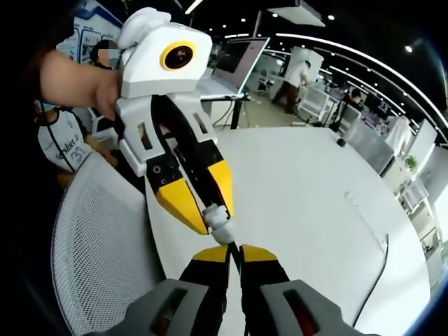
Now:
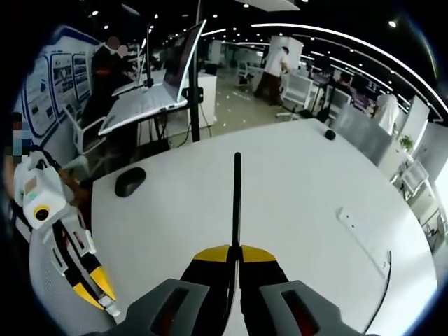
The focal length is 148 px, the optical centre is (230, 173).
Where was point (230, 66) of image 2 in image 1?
hidden
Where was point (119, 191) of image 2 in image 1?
hidden
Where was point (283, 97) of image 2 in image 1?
[299, 107]
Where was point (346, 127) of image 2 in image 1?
[355, 141]
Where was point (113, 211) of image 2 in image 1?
hidden
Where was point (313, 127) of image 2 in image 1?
[328, 135]
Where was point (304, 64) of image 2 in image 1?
[322, 77]
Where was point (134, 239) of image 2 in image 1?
hidden
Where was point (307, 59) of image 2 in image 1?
[325, 73]
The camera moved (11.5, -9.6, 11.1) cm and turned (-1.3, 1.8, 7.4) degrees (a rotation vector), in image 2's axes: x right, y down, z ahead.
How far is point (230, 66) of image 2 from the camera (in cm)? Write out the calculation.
Match in image 1: hidden, so can't triangulate
Depth: about 409.8 cm
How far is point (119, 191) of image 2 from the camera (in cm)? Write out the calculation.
Match in image 1: hidden, so can't triangulate
Depth: about 28.4 cm
